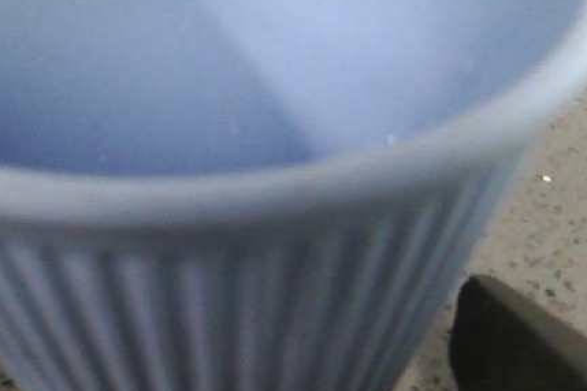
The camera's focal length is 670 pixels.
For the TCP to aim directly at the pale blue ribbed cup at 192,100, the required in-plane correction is 1 cm to the left and 3 cm up.
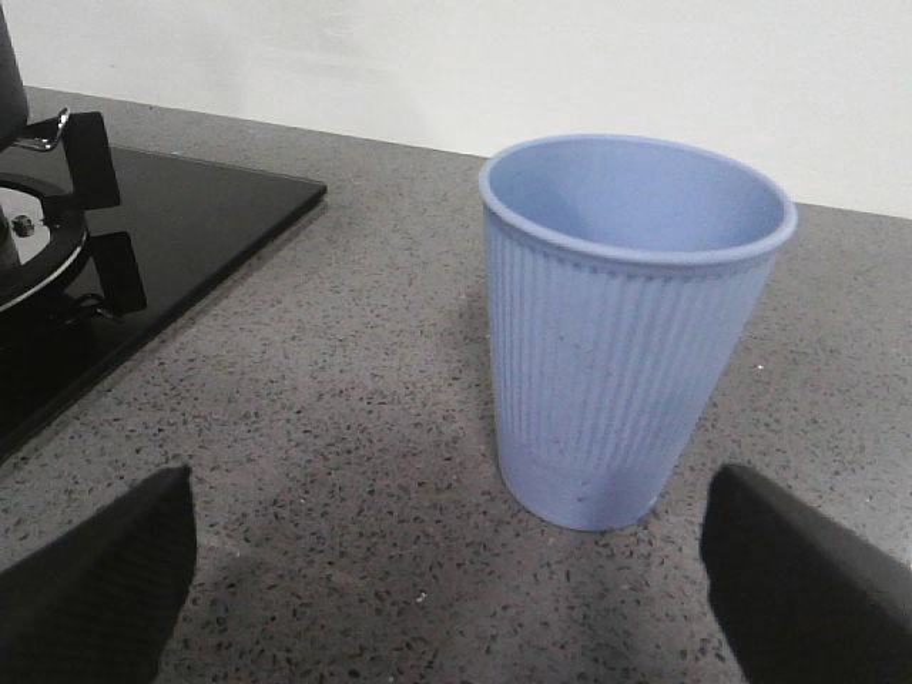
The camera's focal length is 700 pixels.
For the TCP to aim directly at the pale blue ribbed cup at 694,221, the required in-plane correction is 7 cm to the right and 3 cm up.
